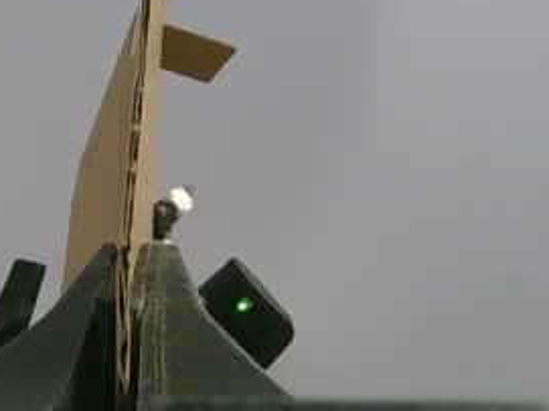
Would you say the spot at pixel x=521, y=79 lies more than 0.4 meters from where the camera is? yes
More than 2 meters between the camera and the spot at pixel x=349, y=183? no
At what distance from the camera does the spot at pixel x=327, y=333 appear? around 0.88 meters
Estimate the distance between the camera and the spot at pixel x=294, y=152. around 0.88 meters
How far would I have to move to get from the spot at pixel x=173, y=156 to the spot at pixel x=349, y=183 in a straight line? around 0.20 meters
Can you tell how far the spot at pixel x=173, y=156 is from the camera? around 0.89 meters
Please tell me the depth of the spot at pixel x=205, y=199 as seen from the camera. around 0.89 meters
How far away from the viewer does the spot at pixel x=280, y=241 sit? around 0.88 meters
